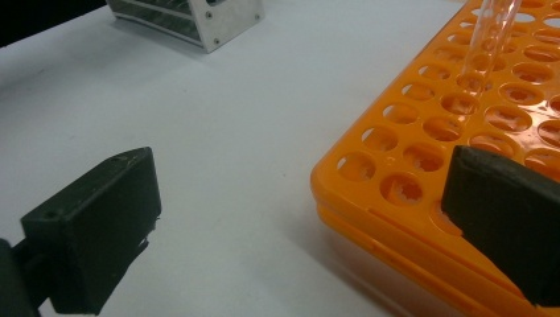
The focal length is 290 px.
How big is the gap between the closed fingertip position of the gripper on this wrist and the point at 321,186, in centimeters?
2.5

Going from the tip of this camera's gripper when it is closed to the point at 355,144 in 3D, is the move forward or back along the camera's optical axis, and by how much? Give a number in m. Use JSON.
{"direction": "forward", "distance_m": 0.033}

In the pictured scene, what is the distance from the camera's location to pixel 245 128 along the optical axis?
241 millimetres

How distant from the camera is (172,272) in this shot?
0.167 meters

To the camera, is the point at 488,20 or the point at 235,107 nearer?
the point at 488,20

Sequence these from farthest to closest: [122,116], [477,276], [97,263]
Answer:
[122,116] → [477,276] → [97,263]

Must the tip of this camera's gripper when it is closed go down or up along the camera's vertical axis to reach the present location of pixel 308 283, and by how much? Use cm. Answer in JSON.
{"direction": "down", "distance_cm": 6.0}

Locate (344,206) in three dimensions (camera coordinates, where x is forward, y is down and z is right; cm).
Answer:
(12.8, 2.2, 2.9)

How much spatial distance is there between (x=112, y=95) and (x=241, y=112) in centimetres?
15.6

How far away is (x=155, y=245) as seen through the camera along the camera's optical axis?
0.181 metres

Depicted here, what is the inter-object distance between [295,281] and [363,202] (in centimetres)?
6.2

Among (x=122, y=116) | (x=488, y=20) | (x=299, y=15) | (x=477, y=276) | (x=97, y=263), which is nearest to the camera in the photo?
(x=97, y=263)

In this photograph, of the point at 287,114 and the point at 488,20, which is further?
the point at 287,114

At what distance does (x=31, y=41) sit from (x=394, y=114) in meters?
0.556

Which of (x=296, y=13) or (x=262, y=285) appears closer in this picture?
(x=262, y=285)

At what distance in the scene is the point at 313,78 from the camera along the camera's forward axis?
273 millimetres

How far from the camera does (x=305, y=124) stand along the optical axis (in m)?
0.233

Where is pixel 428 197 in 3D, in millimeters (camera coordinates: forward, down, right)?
(120, 16, 62)

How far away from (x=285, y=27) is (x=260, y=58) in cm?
7.1

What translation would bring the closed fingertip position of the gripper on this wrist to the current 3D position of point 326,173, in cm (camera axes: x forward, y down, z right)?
(2.4, 0.1, 1.4)

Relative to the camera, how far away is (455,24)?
8.17 inches

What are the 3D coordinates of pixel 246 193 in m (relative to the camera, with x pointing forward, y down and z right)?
(0.196, 0.024, -0.023)

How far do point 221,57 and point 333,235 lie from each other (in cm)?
24.6

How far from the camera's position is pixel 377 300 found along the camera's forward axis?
14.1 cm

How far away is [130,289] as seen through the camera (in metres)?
0.164

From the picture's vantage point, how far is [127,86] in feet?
1.034
